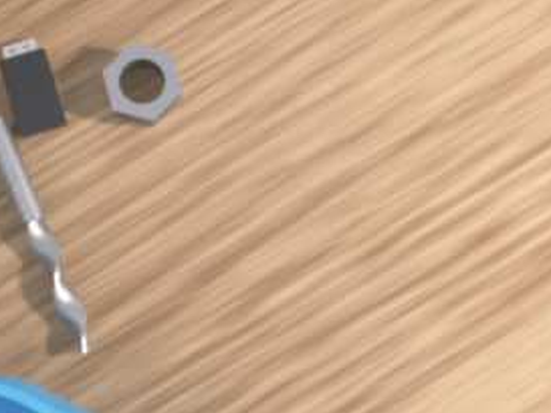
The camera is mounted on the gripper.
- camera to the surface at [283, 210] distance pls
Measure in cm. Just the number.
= 40.4
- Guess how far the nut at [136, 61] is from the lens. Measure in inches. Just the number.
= 15.3
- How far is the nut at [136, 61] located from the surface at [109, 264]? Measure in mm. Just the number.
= 93
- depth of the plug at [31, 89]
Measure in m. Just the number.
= 0.386
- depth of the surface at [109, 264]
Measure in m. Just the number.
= 0.392
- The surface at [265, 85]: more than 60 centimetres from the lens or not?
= No.
